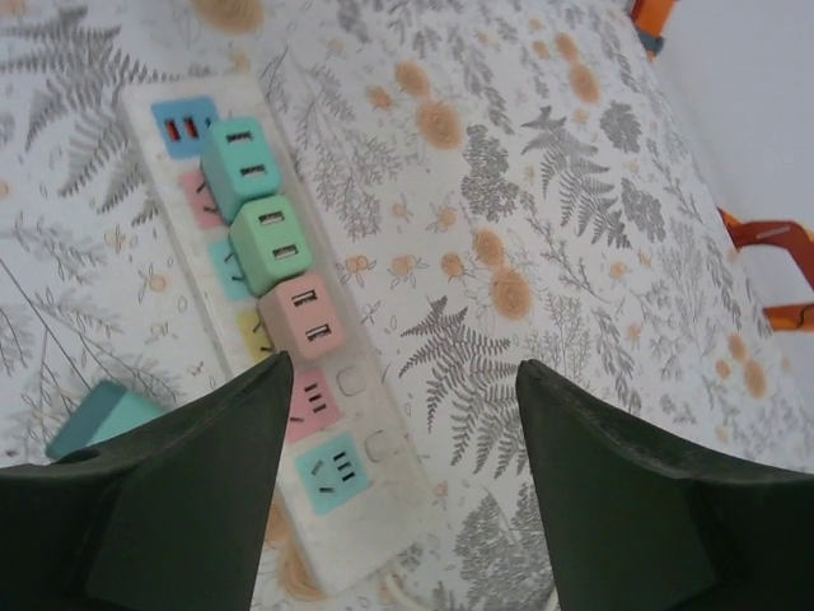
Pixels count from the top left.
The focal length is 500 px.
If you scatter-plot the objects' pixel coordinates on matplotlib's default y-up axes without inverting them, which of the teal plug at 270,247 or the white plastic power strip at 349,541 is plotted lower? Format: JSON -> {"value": "the teal plug"}
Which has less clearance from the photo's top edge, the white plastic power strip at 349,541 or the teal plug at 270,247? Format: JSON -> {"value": "the teal plug"}
